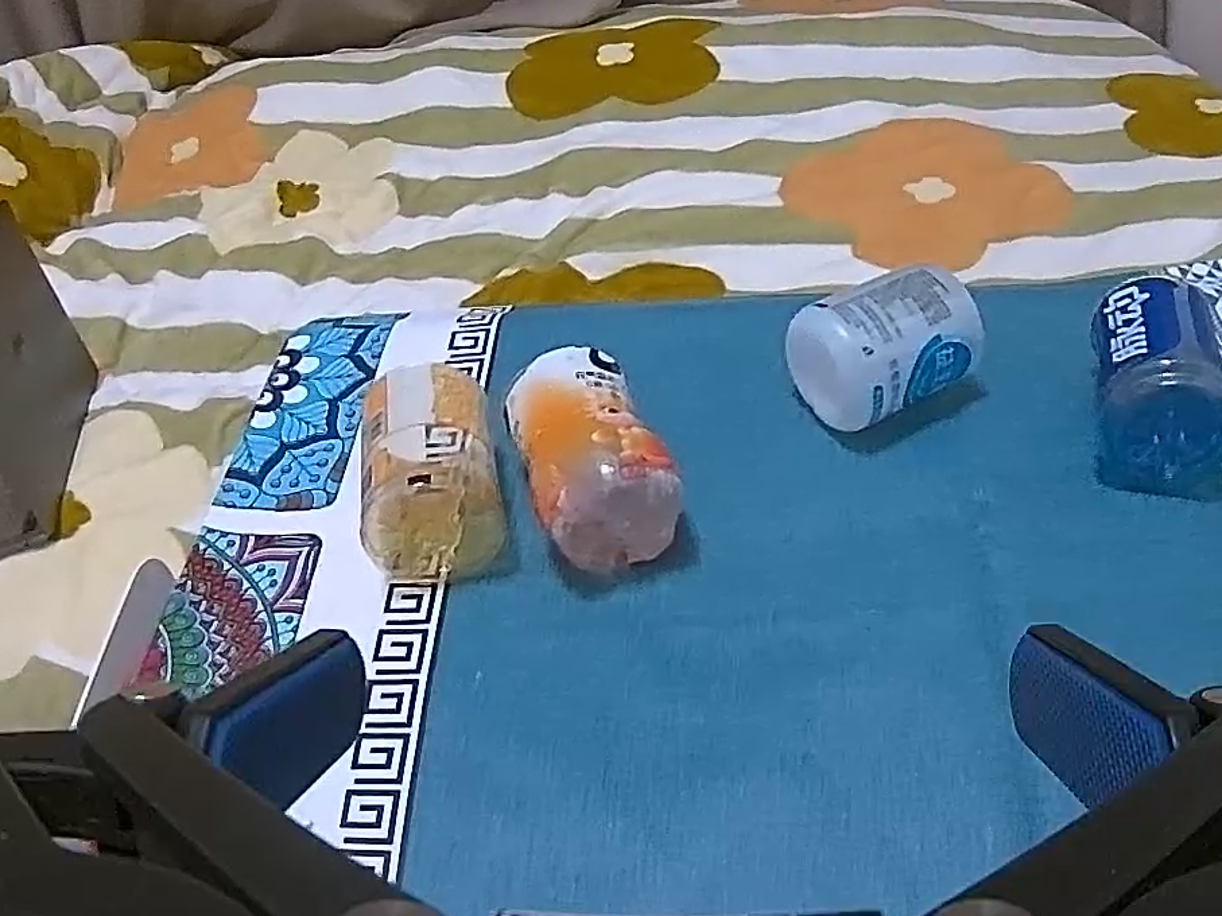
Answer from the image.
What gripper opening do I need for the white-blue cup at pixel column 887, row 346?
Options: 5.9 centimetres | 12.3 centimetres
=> 5.9 centimetres
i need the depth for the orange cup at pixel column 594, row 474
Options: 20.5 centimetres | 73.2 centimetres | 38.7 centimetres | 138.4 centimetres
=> 38.7 centimetres
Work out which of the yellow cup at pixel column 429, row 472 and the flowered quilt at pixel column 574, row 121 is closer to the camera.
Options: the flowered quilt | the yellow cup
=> the yellow cup
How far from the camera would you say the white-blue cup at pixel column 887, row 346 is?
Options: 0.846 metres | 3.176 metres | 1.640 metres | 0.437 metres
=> 0.437 metres
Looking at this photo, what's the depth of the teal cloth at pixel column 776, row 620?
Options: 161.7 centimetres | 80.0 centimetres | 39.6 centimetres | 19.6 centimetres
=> 39.6 centimetres
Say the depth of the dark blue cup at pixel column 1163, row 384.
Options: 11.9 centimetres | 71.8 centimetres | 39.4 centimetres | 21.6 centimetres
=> 39.4 centimetres
